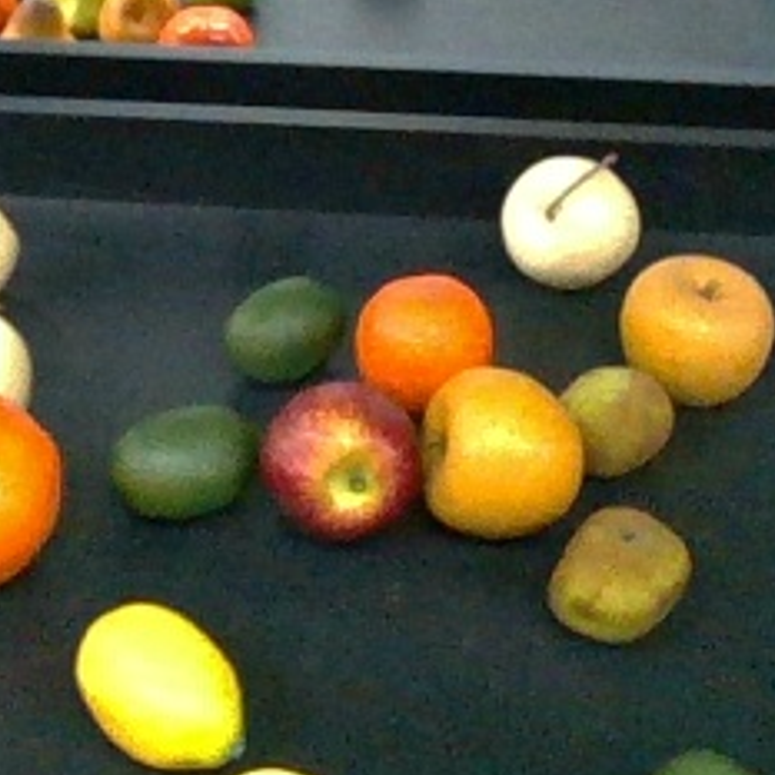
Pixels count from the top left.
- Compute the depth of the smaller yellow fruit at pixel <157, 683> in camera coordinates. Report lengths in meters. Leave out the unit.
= 0.567
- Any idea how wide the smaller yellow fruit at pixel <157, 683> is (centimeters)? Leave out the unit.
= 7.2
